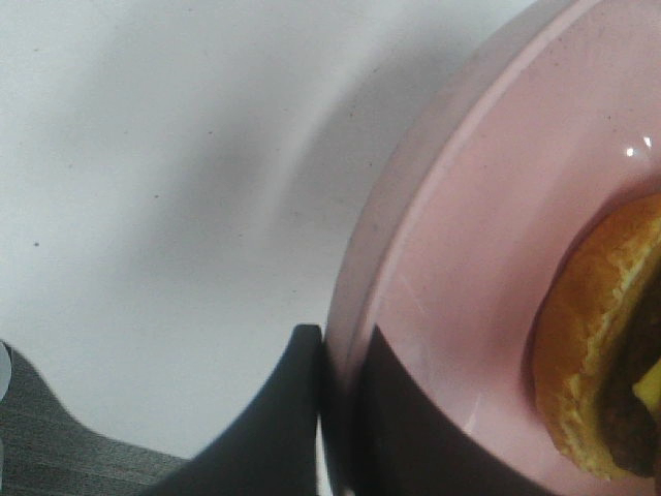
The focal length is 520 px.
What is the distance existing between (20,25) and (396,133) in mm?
150

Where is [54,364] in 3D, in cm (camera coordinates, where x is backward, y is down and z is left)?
(-19.2, 5.0, 10.2)

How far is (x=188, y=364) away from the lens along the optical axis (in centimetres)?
21.7

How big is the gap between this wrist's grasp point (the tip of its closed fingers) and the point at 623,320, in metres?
0.071

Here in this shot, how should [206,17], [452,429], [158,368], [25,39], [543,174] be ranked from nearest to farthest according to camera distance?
1. [452,429]
2. [543,174]
3. [25,39]
4. [206,17]
5. [158,368]

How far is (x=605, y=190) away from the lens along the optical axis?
0.130 metres

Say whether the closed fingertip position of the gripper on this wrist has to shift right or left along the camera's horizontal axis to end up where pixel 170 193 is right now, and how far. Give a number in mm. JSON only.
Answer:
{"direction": "left", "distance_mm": 61}

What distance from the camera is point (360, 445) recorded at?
0.087m

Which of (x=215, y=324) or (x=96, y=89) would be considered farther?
(x=215, y=324)

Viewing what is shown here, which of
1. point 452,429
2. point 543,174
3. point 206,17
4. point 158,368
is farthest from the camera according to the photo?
point 158,368

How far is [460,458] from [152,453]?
0.615 feet

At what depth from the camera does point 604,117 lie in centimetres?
11.9

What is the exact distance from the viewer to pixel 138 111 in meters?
0.184

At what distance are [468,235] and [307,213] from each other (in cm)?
12.0

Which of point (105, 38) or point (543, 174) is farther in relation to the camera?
point (105, 38)

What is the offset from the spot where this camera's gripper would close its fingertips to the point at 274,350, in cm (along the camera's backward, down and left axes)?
(-11.4, 2.4, 2.6)

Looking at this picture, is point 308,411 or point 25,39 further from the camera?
point 25,39

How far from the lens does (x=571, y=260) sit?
0.135 metres

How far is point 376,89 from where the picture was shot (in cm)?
22.9

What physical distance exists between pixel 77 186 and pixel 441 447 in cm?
15.7

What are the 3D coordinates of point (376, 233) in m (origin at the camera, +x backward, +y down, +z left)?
(-0.086, 0.001, -0.008)

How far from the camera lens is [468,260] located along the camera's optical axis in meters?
0.117

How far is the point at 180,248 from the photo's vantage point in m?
0.203

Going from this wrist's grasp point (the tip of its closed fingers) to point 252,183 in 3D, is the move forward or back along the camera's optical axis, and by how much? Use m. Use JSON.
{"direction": "forward", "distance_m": 0.091}

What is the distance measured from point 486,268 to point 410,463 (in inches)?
2.53

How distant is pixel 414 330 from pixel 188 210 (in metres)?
0.117

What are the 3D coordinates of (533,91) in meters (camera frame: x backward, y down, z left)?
(-0.106, -0.028, -0.041)
